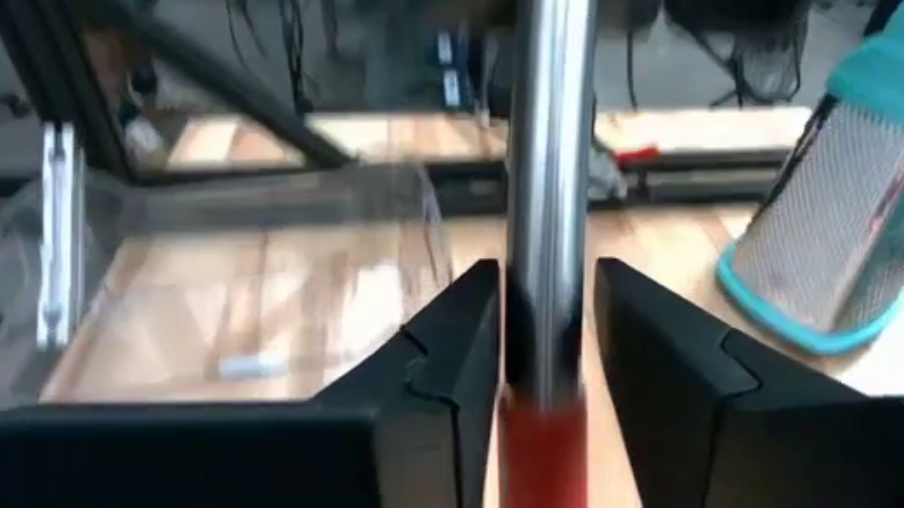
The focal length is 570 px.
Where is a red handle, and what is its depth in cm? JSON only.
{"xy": [542, 439], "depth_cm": 9.7}
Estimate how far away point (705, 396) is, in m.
0.062
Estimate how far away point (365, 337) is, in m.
0.412
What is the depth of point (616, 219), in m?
0.539
